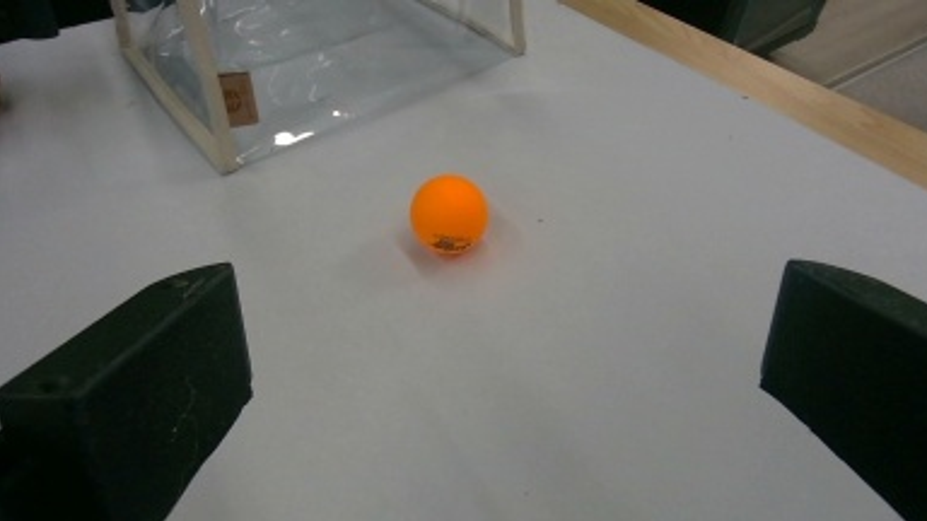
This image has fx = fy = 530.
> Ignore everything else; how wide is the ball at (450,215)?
3.8 cm
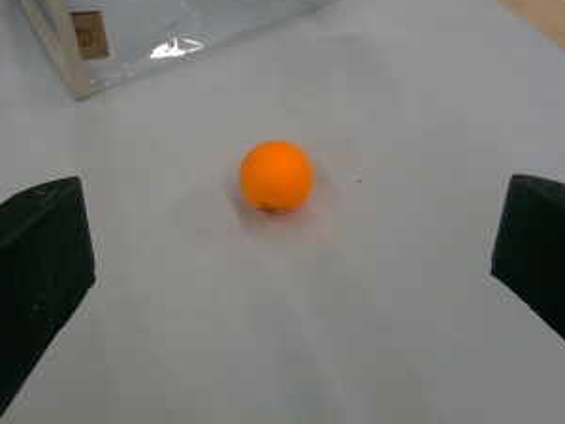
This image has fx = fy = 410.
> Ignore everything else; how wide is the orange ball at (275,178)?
4.0 cm
